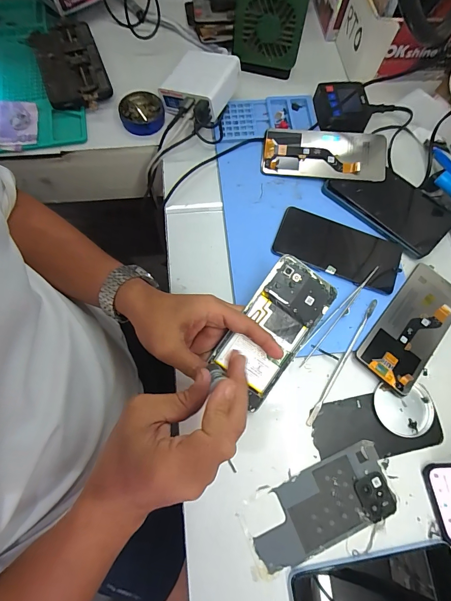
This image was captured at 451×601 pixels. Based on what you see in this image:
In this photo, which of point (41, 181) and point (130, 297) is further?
point (41, 181)

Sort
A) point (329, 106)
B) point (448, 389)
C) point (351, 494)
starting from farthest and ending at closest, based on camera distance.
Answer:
1. point (329, 106)
2. point (448, 389)
3. point (351, 494)

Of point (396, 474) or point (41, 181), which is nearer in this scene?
point (396, 474)

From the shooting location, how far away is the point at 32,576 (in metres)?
0.250

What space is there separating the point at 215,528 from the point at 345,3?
70.3 cm

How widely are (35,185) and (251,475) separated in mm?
516

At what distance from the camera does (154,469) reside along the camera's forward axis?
209 millimetres

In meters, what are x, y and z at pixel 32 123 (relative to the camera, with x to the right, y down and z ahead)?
(-0.271, -0.248, 0.467)

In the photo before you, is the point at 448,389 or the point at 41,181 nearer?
the point at 448,389

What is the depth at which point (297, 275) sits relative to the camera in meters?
0.349

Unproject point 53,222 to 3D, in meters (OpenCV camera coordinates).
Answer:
(-0.205, -0.094, 0.396)

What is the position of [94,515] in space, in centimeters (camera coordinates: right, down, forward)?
(-9.9, 16.3, 24.8)

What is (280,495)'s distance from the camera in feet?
1.115

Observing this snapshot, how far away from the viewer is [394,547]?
1.074 ft

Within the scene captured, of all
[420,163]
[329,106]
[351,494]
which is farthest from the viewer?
[420,163]

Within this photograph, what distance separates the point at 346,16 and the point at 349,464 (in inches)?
24.25

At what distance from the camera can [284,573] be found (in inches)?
12.55

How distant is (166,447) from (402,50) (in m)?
0.592

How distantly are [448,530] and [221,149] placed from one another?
0.517 m

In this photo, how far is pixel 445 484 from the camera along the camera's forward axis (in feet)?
1.102

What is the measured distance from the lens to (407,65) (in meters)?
0.491

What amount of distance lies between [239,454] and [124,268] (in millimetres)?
239

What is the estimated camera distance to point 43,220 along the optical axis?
39.3 cm
